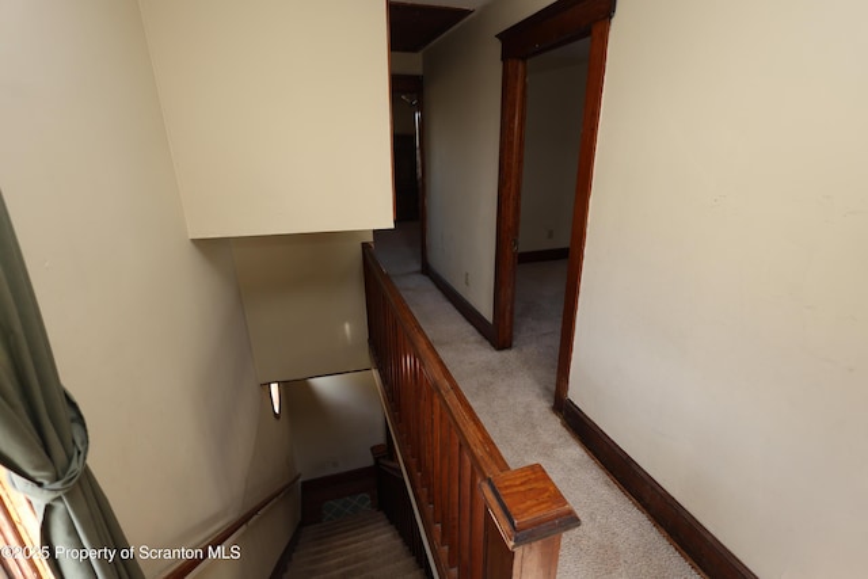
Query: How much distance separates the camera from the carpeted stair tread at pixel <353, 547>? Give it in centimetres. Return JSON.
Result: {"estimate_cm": 295.6}
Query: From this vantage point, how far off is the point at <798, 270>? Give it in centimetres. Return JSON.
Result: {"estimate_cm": 125.6}
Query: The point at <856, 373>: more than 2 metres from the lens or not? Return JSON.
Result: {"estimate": false}
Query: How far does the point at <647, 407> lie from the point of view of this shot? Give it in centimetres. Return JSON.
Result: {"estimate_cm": 165.5}
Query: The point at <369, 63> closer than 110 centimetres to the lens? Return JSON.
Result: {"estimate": false}
